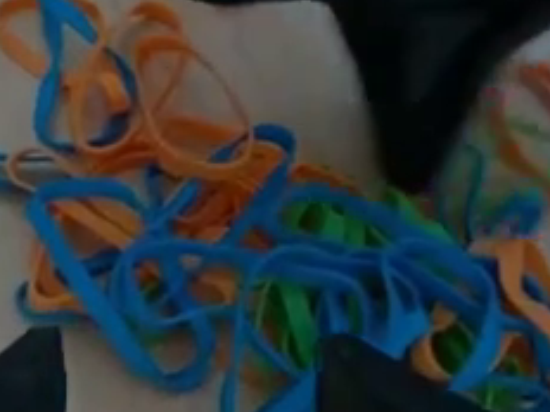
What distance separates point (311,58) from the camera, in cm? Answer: Close to 30.6 centimeters.
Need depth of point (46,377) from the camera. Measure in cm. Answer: Point (46,377) sits about 8.5 centimeters away.
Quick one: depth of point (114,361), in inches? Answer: That's 8.8 inches.
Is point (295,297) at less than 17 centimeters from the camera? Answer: No.
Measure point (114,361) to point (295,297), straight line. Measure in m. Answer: It's about 0.056 meters.
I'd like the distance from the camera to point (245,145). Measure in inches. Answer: I'd say 10.0 inches.
